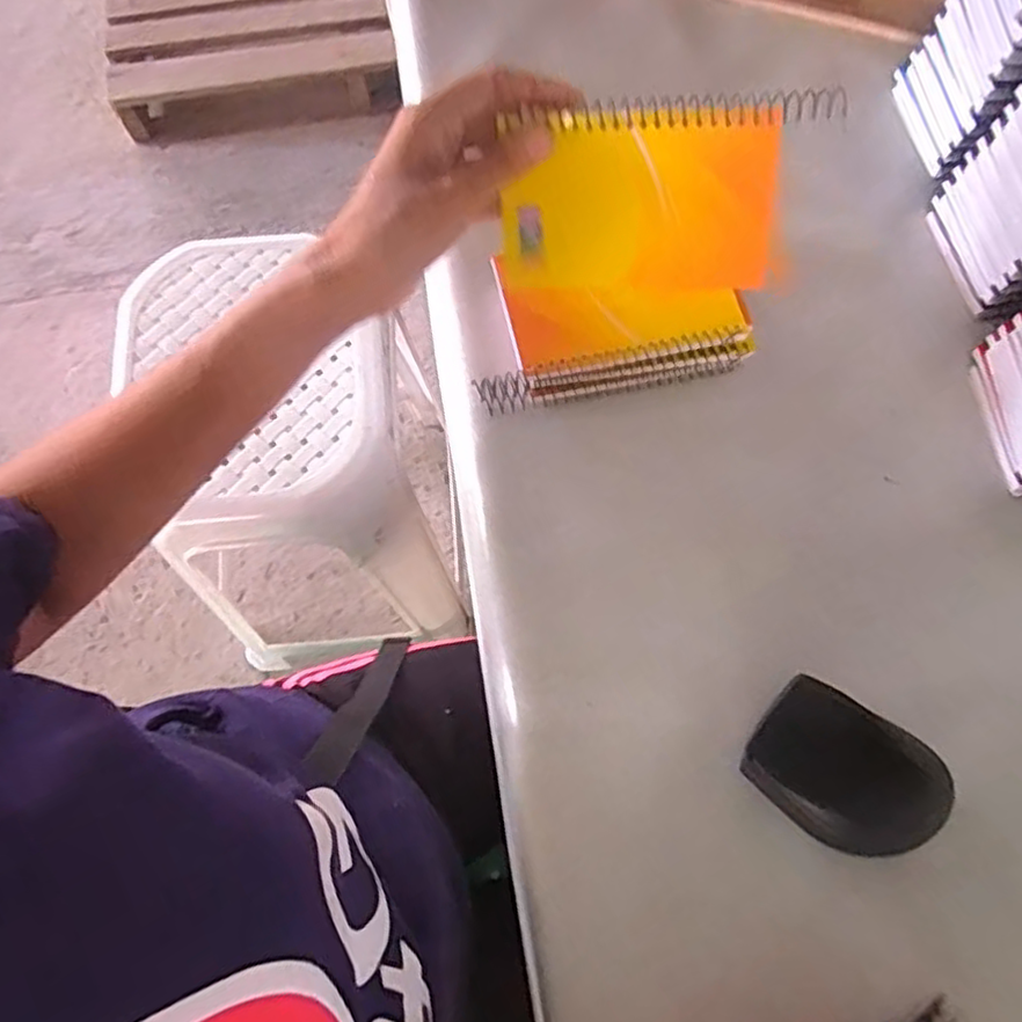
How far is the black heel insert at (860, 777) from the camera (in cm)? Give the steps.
Endpoints: (758, 722), (940, 830)
Actual size ~ 10.3 cm
Size in pixels = sqrt((940 - 758)**2 + (830 - 722)**2) = 212 px
Focal length ~ 740 px
Distance from the camera = focal length * actual size / size in pixels = 740 * 10.3 / 212 = 36.0 cm
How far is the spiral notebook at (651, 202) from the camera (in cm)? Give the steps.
Endpoints: (496, 125), (846, 111)
Actual size ~ 17.0 cm
Size in pixels = sqrt((846 - 496)**2 + (125 - 111)**2) = 350 px
Distance from the camera = focal length * actual size / size in pixels = 740 * 17.0 / 350 = 35.9 cm
